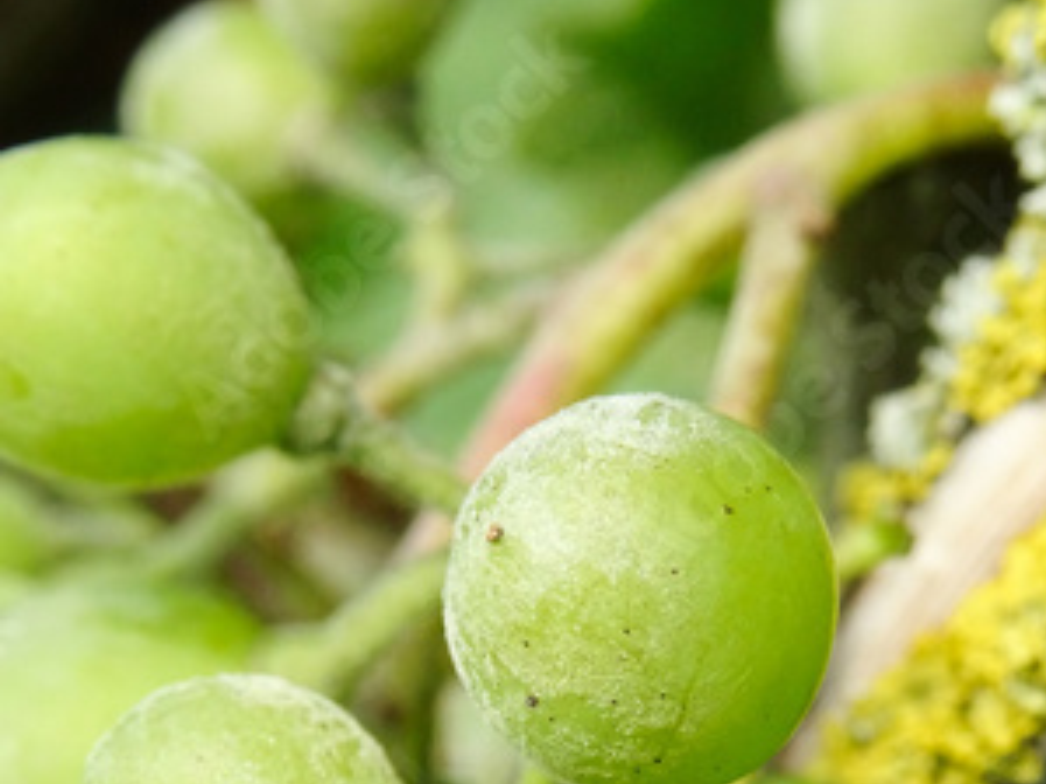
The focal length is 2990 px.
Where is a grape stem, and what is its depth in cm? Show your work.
Location: (715, 236)
Opposite edges: (463, 467), (988, 75)
Size in pixels = √((988 - 463)² + (467 - 75)²) = 655 px
Actual size ≈ 2.5 cm
Distance = focal length · actual size / size in pixels = 2990 · 2.5 / 655 = 11.4 cm
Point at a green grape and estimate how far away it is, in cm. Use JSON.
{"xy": [641, 596], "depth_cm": 7.9}
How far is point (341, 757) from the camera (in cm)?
8.5
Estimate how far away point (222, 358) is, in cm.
9.6
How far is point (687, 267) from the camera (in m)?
0.112
